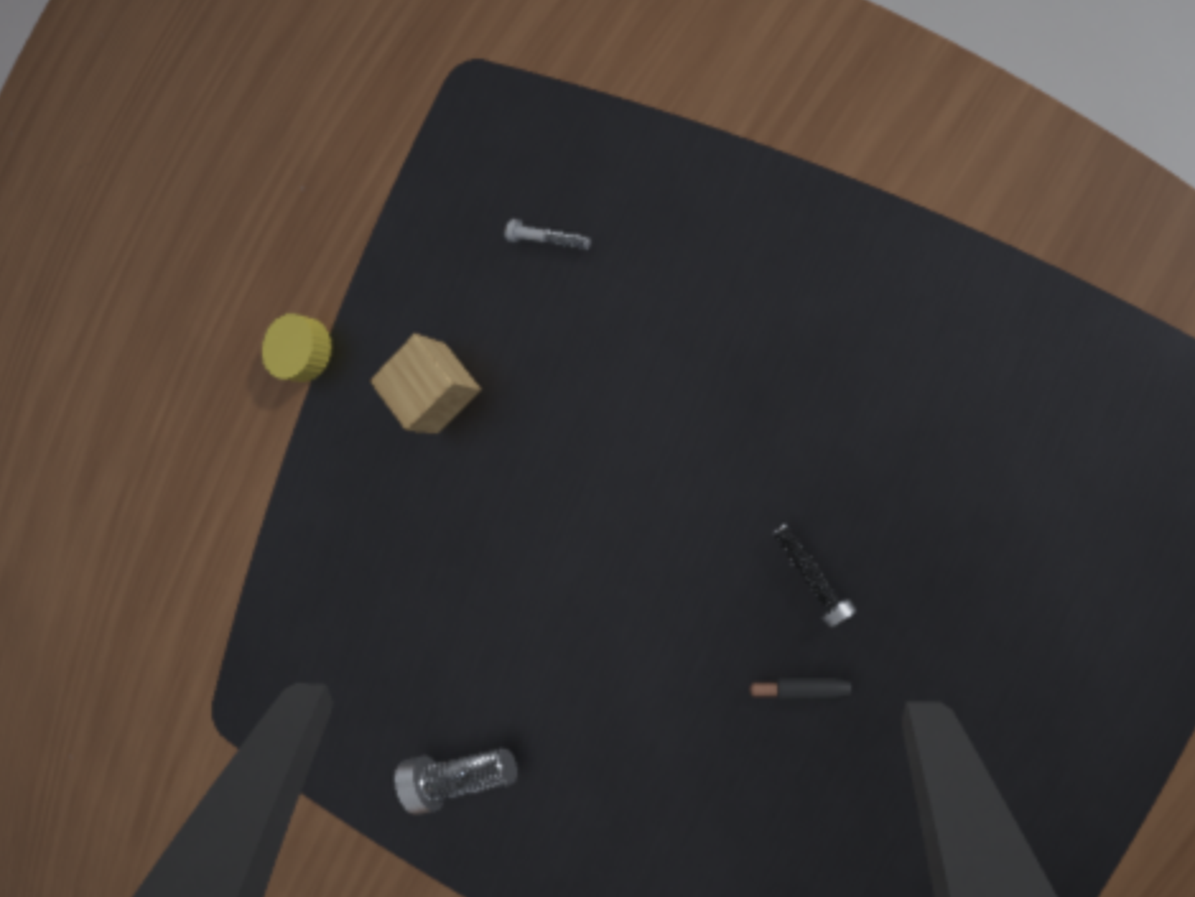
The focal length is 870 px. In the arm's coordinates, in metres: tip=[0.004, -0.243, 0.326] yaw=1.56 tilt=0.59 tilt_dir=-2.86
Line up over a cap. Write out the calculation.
Cap: pixel (296, 347)
Where the gripper would land: (784, 556)
Error right in the picture ≈ -0.215 m
Error up in the picture ≈ 0.087 m
Picture right, in the arm's axes = (cos(yaw), sin(yaw)) = (cos(1.56), sin(1.56)) = (0.011, 1.000)
Picture up, in the arm's axes = (-sin(yaw), cos(yaw)) = (-1.000, 0.011)
Move = error right · picture right + error up · picture up = -0.215 · (0.011, 1.000) + 0.087 · (-1.000, 0.011) = (-0.089, -0.214) m
New position = tip + move = (0.004, -0.243) + (-0.089, -0.214) = (-0.085, -0.457) m
Length of the move = √((-0.089)² + (-0.214)²) = 0.232 m
Lined up already (within 0.02 m)? 0.232 ≥ 0.02, so no
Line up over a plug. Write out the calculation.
Plug: pixel (806, 689)
Where the gripper would land: (784, 556)
Error right in the picture ≈ 0.011 m
Error up in the picture ≈ -0.050 m
Picture right, in the arm's axes = (cos(yaw), sin(yaw)) = (cos(1.56), sin(1.56)) = (0.011, 1.000)
Picture up, in the arm's axes = (-sin(yaw), cos(yaw)) = (-1.000, 0.011)
Move = error right · picture right + error up · picture up = 0.011 · (0.011, 1.000) + (-0.050) · (-1.000, 0.011) = (0.050, 0.010) m
New position = tip + move = (0.004, -0.243) + (0.050, 0.010) = (0.054, -0.233) m
Length of the move = √(0.050² + 0.010²) = 0.051 m
Lined up already (within 0.02 m)? 0.051 ≥ 0.02, so no
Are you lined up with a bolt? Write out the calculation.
Bolt: pixel (543, 235)
Where the gripper would land: (784, 556)
Error right in the picture ≈ -0.099 m
Error up in the picture ≈ 0.129 m
Picture right, in the arm's axes = (cos(yaw), sin(yaw)) = (cos(1.56), sin(1.56)) = (0.011, 1.000)
Picture up, in the arm's axes = (-sin(yaw), cos(yaw)) = (-1.000, 0.011)
Move = error right · picture right + error up · picture up = -0.099 · (0.011, 1.000) + 0.129 · (-1.000, 0.011) = (-0.130, -0.098) m
New position = tip + move = (0.004, -0.243) + (-0.130, -0.098) = (-0.126, -0.341) m
Length of the move = √((-0.130)² + (-0.098)²) = 0.163 m
Lined up (within 0.02 m)? 0.163 ≥ 0.02, so no
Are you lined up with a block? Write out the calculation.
Block: pixel (424, 386)
Where the gripper would land: (784, 556)
Error right in the picture ≈ -0.140 m
Error up in the picture ≈ 0.064 m
Picture right, in the arm's axes = (cos(yaw), sin(yaw)) = (cos(1.56), sin(1.56)) = (0.011, 1.000)
Picture up, in the arm's axes = (-sin(yaw), cos(yaw)) = (-1.000, 0.011)
Move = error right · picture right + error up · picture up = -0.140 · (0.011, 1.000) + 0.064 · (-1.000, 0.011) = (-0.066, -0.139) m
New position = tip + move = (0.004, -0.243) + (-0.066, -0.139) = (-0.062, -0.382) m
Length of the move = √((-0.066)² + (-0.139)²) = 0.154 m
Lined up (within 0.02 m)? 0.154 ≥ 0.02, so no
